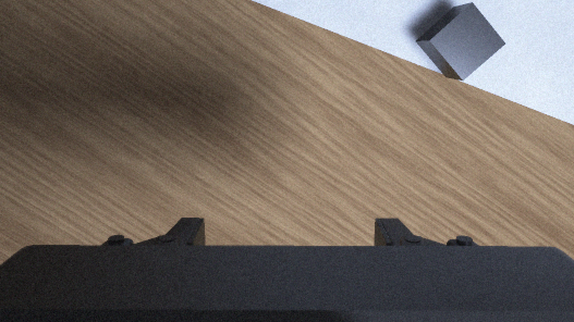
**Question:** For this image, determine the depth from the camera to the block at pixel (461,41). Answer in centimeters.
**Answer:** 25.9 centimetres

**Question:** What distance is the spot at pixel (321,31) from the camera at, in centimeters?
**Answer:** 28.7 centimetres

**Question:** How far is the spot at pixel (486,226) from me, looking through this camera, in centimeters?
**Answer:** 31.5 centimetres

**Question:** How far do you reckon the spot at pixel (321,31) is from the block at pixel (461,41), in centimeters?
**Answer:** 7.9 centimetres

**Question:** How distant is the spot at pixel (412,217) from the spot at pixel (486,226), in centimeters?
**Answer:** 4.9 centimetres

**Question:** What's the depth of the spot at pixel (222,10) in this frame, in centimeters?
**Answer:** 28.4 centimetres

